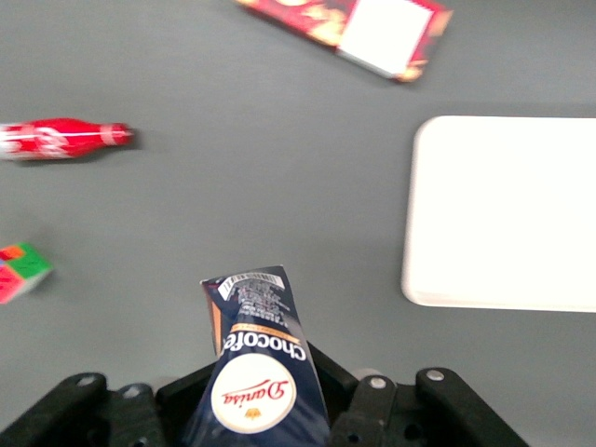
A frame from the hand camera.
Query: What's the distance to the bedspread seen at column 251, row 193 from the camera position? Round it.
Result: not in frame
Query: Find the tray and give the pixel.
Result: column 513, row 215
